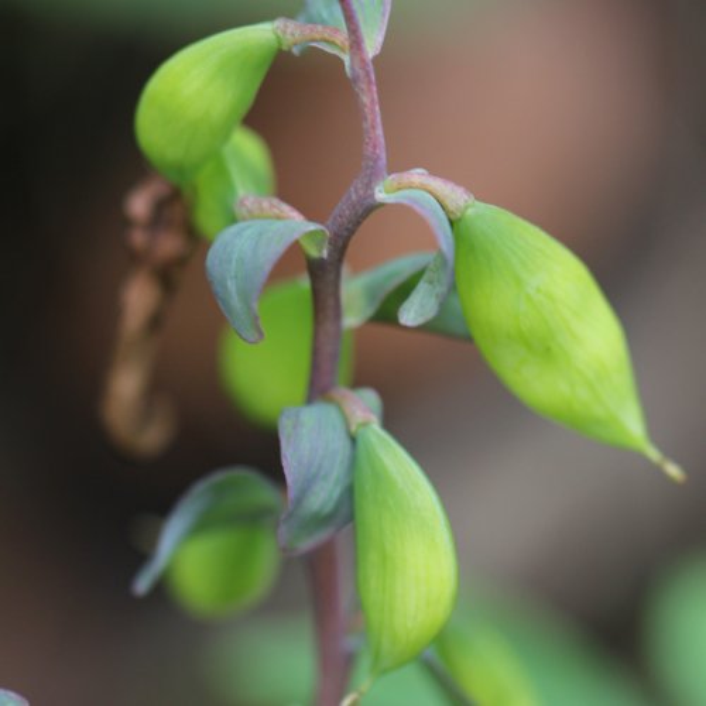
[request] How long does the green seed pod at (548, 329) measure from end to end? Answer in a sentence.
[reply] It's 2.1 centimetres long.
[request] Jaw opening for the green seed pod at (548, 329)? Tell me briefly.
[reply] Maybe 0.8 centimetres.
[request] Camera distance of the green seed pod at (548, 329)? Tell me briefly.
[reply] Maybe 12.4 centimetres.
